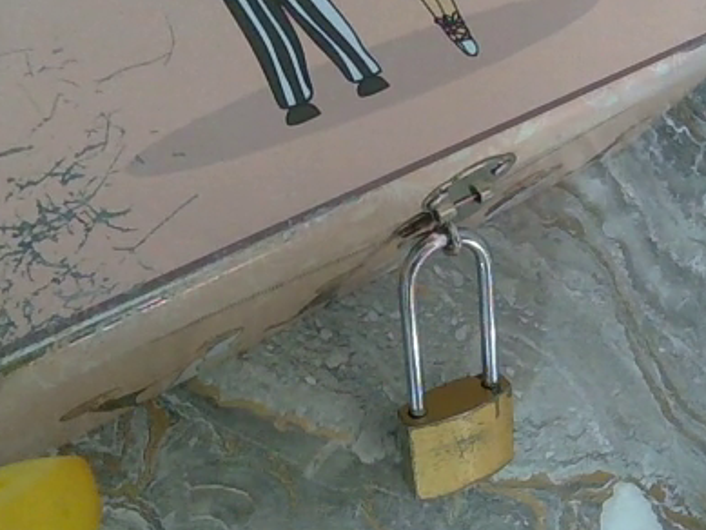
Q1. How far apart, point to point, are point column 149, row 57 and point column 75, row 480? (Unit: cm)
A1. 7.0 cm

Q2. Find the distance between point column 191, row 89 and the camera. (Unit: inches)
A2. 4.9 in

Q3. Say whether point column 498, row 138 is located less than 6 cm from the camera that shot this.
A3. no

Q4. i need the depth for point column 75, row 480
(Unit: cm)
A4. 9.5 cm

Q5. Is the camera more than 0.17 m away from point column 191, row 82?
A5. no

